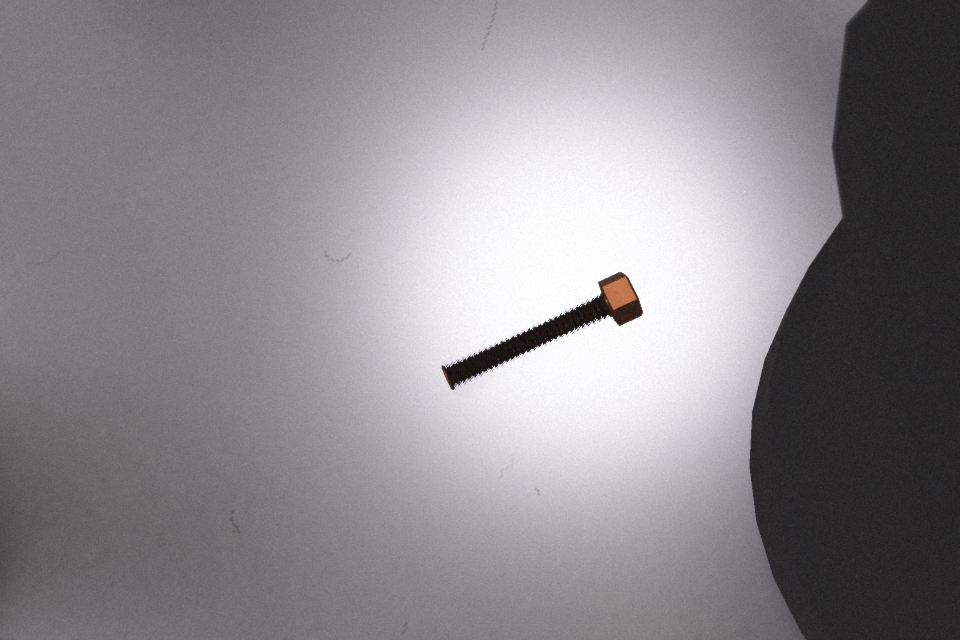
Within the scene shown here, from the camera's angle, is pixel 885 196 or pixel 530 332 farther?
pixel 530 332

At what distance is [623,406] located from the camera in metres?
0.21

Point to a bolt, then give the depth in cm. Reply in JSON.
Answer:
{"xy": [608, 304], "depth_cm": 21.3}

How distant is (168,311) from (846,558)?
0.423 feet

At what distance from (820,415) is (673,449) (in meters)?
0.04

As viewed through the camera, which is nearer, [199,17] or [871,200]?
[871,200]

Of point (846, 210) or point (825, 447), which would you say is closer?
point (846, 210)

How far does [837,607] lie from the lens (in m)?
0.17

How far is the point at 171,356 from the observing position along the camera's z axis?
226 mm

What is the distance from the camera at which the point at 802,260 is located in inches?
8.54

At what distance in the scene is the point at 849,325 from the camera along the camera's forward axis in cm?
17.8

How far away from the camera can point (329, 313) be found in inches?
8.85

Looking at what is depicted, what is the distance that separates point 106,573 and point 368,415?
0.06 m

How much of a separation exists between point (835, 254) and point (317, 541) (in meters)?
0.10

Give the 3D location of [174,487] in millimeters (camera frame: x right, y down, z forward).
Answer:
(-55, 30, 220)

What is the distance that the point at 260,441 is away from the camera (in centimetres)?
22.1

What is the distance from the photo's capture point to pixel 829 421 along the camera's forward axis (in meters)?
0.17

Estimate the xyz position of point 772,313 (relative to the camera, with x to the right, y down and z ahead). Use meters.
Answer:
(0.052, -0.001, 0.215)
